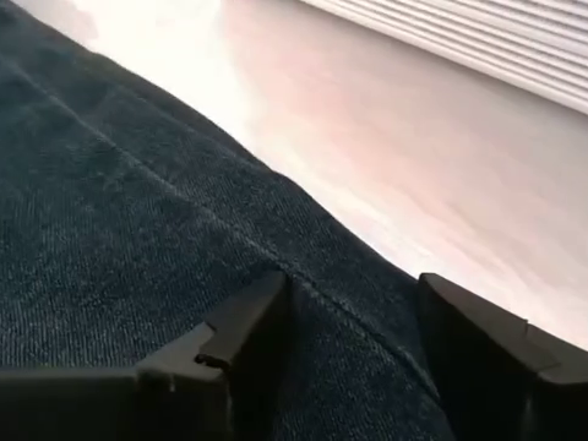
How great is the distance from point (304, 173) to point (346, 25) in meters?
0.083

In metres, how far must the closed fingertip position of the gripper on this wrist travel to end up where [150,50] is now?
0.151

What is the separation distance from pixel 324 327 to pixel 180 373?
0.051 metres

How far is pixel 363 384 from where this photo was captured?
9.3cm

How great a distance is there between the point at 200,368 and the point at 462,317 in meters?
0.051

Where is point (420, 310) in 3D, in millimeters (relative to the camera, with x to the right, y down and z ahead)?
(33, 23, 100)

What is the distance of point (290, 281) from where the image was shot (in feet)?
0.360

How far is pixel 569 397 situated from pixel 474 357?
24mm

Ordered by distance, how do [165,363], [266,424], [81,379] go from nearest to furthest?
1. [81,379]
2. [165,363]
3. [266,424]

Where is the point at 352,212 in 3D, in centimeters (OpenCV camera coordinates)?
(1.9, -0.3, 13.1)

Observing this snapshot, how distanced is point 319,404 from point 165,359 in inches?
1.80

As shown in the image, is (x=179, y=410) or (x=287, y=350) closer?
(x=179, y=410)

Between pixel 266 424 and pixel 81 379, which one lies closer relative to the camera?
pixel 81 379

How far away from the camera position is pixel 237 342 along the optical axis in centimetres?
6.6

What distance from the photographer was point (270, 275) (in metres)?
0.102

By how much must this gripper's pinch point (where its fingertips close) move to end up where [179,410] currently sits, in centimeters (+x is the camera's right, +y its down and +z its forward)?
(-2.8, 0.1, -6.6)

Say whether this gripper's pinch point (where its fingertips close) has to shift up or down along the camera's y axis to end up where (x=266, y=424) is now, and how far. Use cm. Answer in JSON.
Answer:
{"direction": "down", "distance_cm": 2.5}

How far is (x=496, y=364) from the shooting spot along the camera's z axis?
0.215 ft

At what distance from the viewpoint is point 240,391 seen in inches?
2.51

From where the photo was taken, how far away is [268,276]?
10.1cm

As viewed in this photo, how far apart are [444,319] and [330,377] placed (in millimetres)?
31

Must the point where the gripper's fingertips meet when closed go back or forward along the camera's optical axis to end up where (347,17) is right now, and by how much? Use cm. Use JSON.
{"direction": "forward", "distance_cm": 7.3}

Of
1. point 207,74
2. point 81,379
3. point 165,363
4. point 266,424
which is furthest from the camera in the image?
point 207,74

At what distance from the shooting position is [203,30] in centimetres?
19.0

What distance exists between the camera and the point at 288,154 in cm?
14.6

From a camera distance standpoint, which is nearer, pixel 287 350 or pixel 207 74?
pixel 287 350

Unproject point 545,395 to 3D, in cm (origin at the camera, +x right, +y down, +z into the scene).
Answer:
(3.6, 2.5, 5.4)
